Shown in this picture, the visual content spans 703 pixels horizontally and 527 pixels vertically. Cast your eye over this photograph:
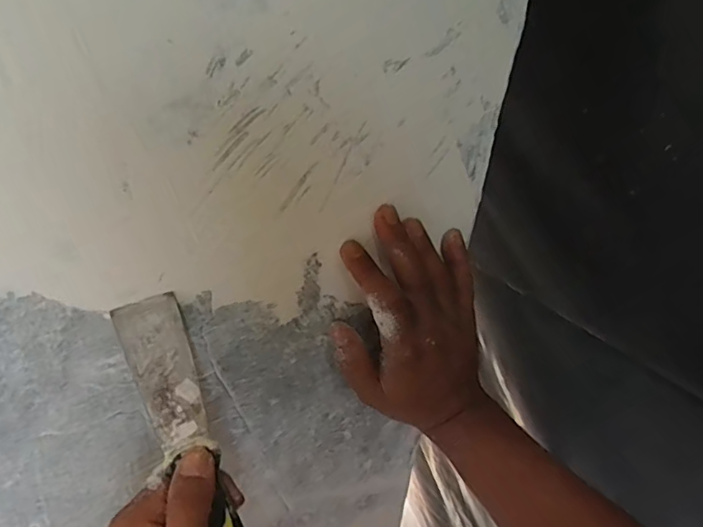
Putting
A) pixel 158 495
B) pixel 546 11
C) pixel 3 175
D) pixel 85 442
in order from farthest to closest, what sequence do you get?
pixel 546 11 → pixel 85 442 → pixel 158 495 → pixel 3 175

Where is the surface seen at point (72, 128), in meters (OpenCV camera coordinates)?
(-0.138, -0.066, 0.259)

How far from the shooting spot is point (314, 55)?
0.29m

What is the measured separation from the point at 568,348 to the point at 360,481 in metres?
0.21

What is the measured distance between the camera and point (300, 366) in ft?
1.24

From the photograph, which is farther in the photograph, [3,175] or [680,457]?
[680,457]

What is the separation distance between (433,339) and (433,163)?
0.380ft

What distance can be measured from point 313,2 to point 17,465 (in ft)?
1.07

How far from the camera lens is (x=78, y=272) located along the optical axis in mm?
288

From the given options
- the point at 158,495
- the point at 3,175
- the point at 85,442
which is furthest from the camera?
the point at 85,442

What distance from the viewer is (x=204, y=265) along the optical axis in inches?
12.48

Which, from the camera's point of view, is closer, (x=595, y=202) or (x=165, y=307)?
(x=165, y=307)

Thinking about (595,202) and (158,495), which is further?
(595,202)

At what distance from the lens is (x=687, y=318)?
15.44 inches

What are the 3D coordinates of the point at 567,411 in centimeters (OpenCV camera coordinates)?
(19.1, 13.2, 47.6)

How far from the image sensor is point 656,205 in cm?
37.1

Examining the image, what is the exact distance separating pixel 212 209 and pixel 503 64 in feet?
0.65

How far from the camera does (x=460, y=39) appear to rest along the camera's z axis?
1.035ft

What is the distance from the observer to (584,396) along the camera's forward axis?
0.46 m

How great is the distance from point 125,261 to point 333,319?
0.14 metres

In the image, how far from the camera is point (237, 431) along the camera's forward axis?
0.38m

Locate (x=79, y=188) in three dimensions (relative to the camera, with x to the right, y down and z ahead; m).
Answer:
(-0.141, -0.038, 0.271)

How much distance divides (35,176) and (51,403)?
5.56 inches
